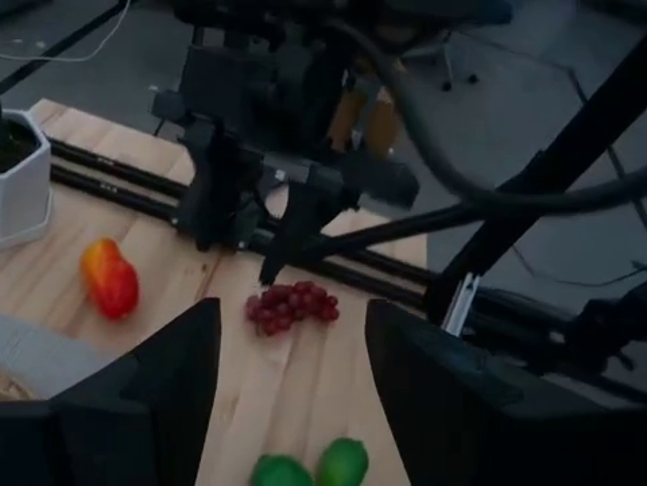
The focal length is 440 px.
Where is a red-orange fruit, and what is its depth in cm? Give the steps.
Location: (111, 276)
Edge pixels: (86, 295), (131, 265)
Span in the image = √((131 − 86)² + (295 − 265)²) = 54 px
True span ≈ 6.7 cm
Distance from the camera = focal length × true span / span in the image = 440 × 6.7 / 54 = 54.6 cm
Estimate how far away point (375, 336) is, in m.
0.102
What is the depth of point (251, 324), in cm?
60.9
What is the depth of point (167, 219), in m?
0.693
